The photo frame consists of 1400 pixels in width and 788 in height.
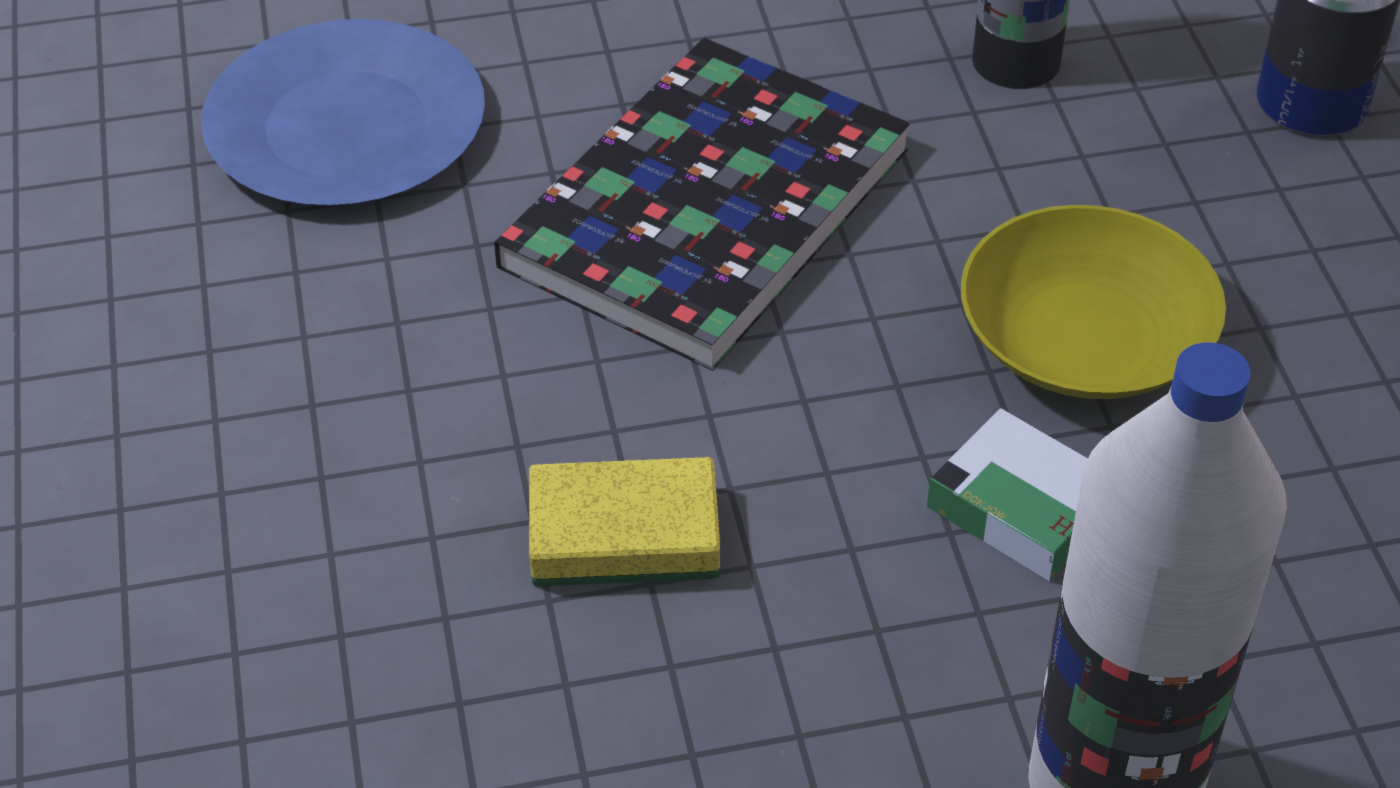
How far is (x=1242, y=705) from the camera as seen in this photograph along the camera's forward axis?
119.1cm

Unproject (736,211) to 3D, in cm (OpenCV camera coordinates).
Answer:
(2.3, -11.4, 141.2)

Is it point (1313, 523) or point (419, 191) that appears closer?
point (1313, 523)

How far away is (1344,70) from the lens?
1443 mm

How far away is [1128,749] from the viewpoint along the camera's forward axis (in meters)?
1.06

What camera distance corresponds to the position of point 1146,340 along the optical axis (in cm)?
136.2

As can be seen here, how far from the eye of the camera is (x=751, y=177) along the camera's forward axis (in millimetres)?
1432

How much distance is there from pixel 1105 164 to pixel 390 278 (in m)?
0.47

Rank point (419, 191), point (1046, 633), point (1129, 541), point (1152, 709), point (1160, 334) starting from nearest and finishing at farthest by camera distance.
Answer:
point (1129, 541), point (1152, 709), point (1046, 633), point (1160, 334), point (419, 191)

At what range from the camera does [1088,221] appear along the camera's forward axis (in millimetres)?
1395

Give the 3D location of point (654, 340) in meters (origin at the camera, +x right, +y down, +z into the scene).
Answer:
(-0.027, -0.032, 1.368)

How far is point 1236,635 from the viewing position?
39.67 inches

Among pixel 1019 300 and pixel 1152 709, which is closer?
pixel 1152 709

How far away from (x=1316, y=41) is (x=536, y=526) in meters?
0.59

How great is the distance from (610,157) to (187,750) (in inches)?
18.84

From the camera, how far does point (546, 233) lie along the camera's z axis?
1399mm

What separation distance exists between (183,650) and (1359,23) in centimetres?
80.6
